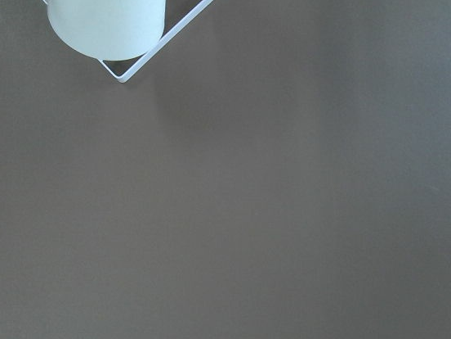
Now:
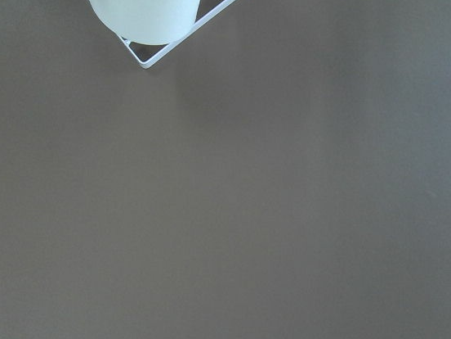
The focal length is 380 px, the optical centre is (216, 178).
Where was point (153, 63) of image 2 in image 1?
[129, 76]
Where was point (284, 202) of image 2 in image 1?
[277, 210]
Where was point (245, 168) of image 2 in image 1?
[233, 177]
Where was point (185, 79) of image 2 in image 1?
[163, 90]
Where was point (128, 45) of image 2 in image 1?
[102, 61]
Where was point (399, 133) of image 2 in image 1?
[394, 128]
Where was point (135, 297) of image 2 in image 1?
[129, 320]
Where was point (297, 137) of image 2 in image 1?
[286, 141]
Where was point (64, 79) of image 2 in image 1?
[40, 100]
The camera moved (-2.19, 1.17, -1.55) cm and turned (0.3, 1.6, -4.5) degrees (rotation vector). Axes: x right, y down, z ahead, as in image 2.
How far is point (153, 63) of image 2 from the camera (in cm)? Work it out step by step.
In image 1: (129, 76)
Lens distortion: small
With the camera's turn undone = (129, 76) rotated by (-0.3, -1.6, 4.5) degrees = (126, 71)
Disparity in x = 126 - 153 = -27 px
Pixels from centre = 126 - 216 = -90 px
Depth = (focal length * move right - pixels from centre * move ahead) / disparity = (380 * (-2.19) - (-90) * (-1.55)) / (-27) = (-832.2 - 139.5) / (-27) = -971.7 / (-27) = 36.0 cm
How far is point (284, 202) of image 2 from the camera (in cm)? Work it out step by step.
In image 1: (277, 210)
Lens distortion: small
With the camera's turn undone = (277, 210) rotated by (-0.3, -1.6, 4.5) degrees = (263, 216)
Disparity in x = 263 - 284 = -21 px
Pixels from centre = 263 - 216 = 47 px
Depth = (focal length * move right - pixels from centre * move ahead) / disparity = (380 * (-2.19) - 47 * (-1.55)) / (-21) = (-832.2 - (-72.85)) / (-21) = -759.35 / (-21) = 36.2 cm
